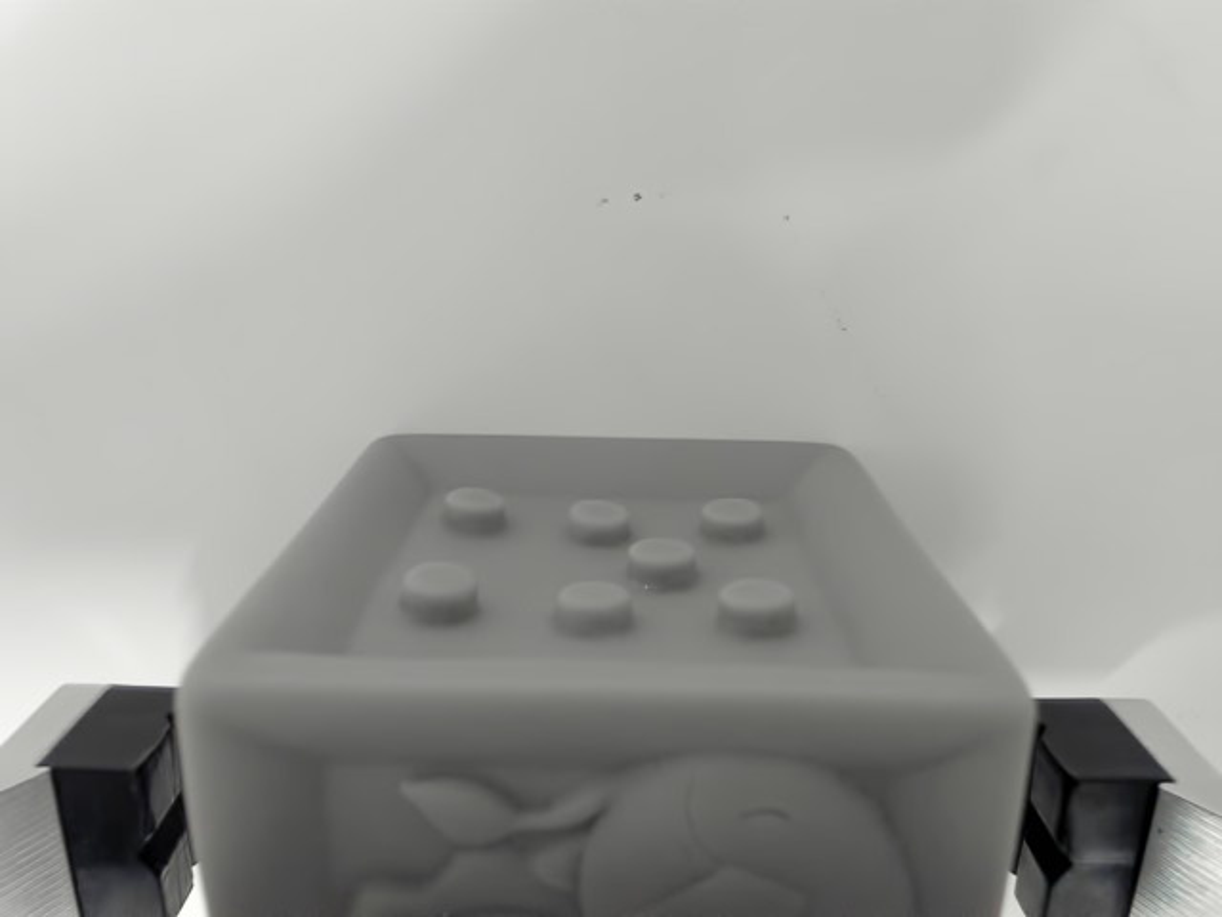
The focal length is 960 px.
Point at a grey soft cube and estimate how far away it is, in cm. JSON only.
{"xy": [545, 677], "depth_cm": 6.3}
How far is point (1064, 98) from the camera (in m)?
0.096
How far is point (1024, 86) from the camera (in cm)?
9.5
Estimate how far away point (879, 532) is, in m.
0.087
